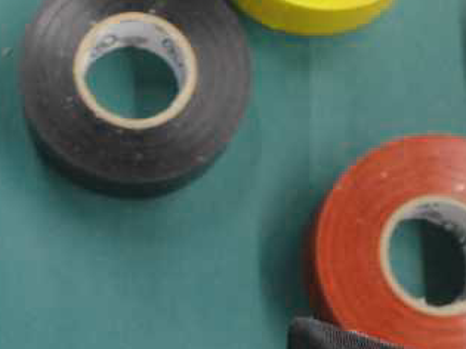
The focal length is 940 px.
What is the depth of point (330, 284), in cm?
27.4
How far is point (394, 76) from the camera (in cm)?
30.7
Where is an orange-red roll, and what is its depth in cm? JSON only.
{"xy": [453, 182], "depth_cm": 28.1}
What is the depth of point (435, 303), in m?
0.29
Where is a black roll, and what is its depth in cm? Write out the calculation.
Location: (154, 8)
Endpoints: (21, 79), (249, 79)
Apparent size = 249 - 21 = 228 px
True size ~ 6.8 cm
Depth = focal length * true size / apparent size = 940 * 6.8 / 228 = 28.0 cm
